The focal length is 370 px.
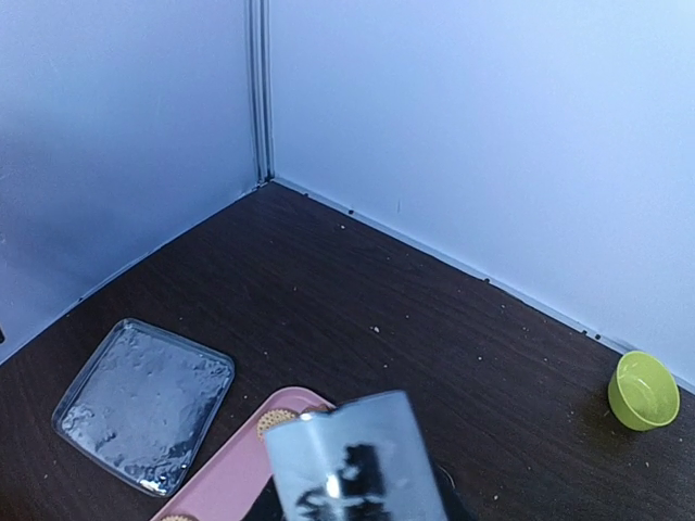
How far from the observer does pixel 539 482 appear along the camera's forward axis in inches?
12.35

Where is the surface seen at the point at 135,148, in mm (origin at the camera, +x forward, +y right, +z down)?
(487, -338, -171)

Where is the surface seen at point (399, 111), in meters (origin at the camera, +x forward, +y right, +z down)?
(0.511, 0.068, -0.216)

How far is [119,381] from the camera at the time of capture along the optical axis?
365 millimetres

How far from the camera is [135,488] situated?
27.9 centimetres

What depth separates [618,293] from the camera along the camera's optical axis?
433mm

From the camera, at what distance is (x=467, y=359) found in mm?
437

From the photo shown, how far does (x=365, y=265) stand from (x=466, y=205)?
0.577 ft

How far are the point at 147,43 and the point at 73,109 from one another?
0.469 ft

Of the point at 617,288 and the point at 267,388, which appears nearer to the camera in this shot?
the point at 267,388

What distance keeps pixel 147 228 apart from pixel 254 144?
0.27 meters

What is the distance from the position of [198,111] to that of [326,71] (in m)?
0.23

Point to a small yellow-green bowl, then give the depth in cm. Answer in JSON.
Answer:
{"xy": [645, 389], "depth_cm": 37.6}

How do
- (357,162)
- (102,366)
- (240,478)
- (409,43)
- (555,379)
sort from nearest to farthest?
(240,478)
(102,366)
(555,379)
(409,43)
(357,162)

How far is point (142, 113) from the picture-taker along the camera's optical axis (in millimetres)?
471

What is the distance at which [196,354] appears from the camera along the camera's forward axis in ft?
1.35

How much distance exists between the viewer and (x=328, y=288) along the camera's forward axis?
51.3 cm

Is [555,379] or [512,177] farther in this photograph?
[512,177]
